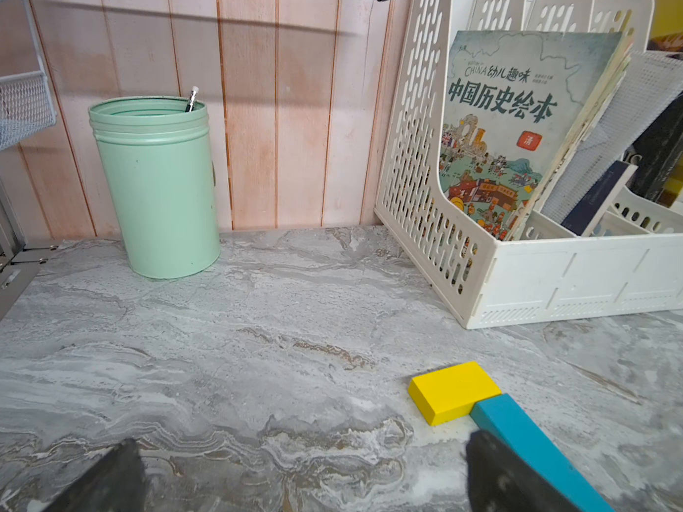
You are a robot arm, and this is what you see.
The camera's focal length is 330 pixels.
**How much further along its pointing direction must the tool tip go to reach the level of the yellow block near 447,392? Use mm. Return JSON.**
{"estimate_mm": 112}

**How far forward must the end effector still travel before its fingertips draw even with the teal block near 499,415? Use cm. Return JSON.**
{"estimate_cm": 9.6}

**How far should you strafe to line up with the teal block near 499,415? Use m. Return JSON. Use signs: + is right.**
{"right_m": 0.135}

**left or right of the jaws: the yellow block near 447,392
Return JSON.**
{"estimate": "right"}

